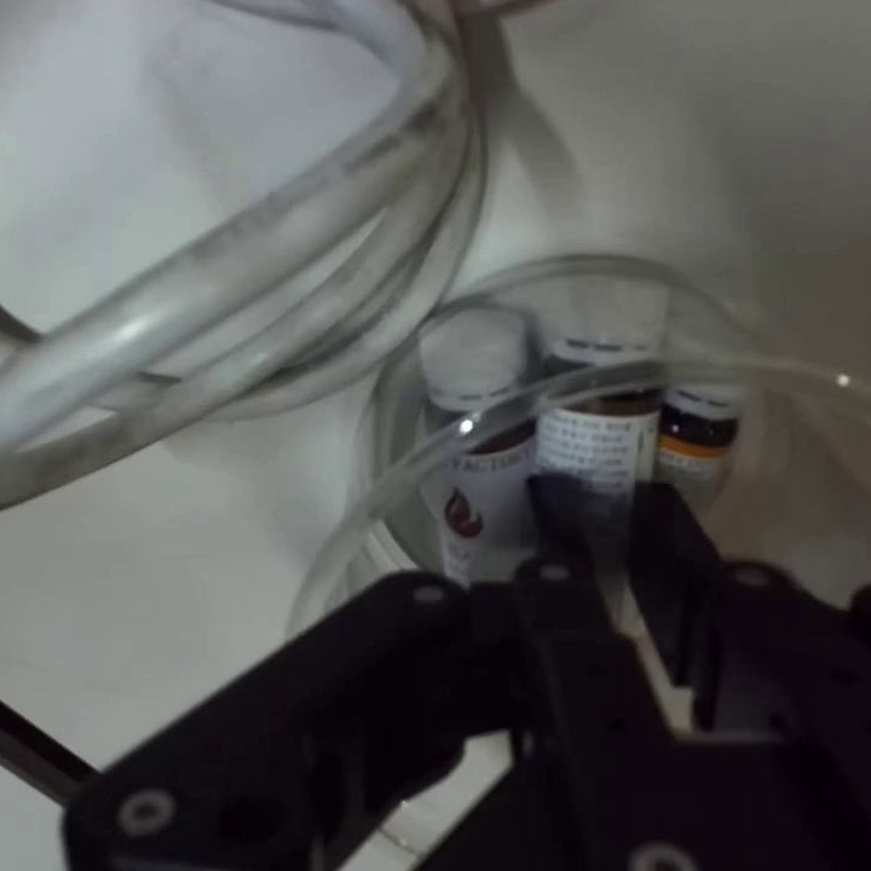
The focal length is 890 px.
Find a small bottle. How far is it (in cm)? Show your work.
Pixel: (697, 439)
Edges: (658, 446), (731, 453)
Apparent size = √((731 − 658)² + (453 − 446)²) = 73 px
Real size ≈ 1.4 cm
Distance = focal length × real size / apparent size = 890 × 1.4 / 73 = 17.1 cm
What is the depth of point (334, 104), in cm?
16.4
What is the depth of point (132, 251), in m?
0.176
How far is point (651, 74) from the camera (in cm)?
16.6
